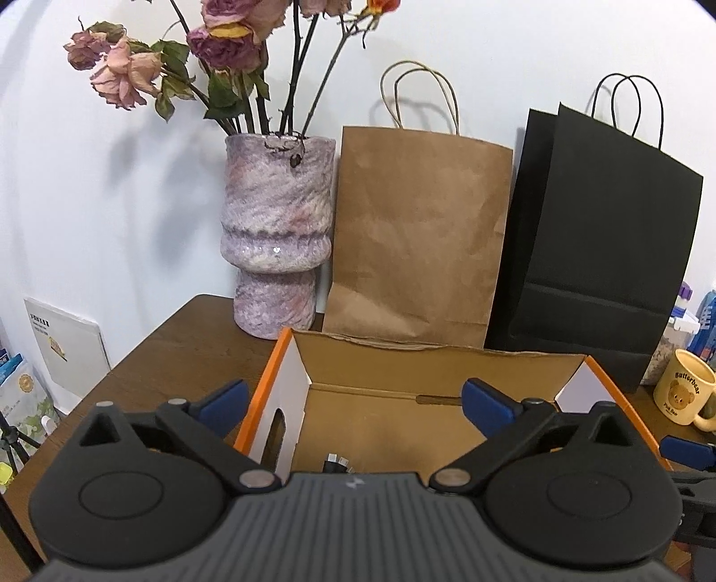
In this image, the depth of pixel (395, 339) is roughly 41.0 cm.
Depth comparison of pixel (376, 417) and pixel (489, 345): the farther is pixel (489, 345).
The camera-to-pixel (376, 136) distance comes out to 35.8 cm.
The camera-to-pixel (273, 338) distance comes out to 40.4 cm.
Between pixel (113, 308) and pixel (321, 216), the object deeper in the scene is pixel (113, 308).
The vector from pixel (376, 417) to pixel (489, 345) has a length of 19.2 cm.
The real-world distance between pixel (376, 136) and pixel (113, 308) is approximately 63.3 cm.
